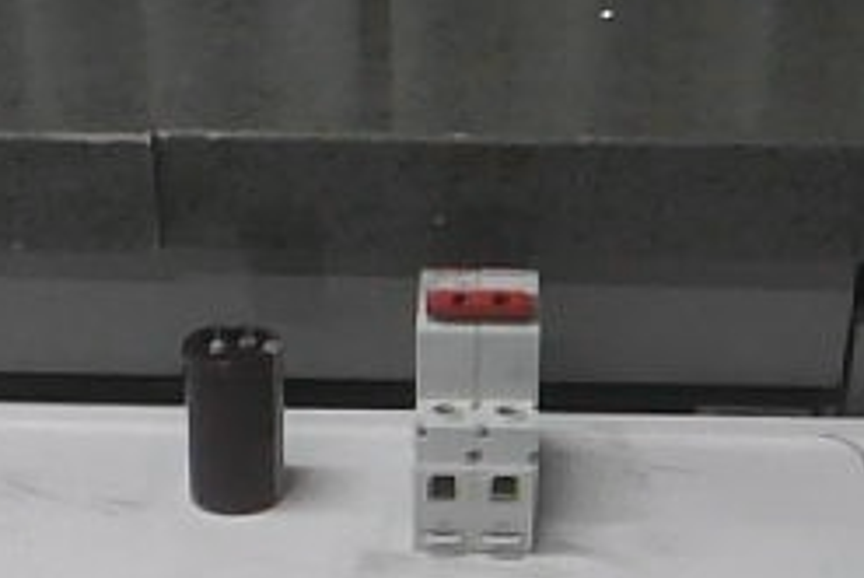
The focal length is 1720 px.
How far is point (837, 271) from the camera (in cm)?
56.6
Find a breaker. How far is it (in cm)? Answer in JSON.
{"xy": [477, 411], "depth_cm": 49.1}
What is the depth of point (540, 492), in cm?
53.8
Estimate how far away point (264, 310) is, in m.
0.587
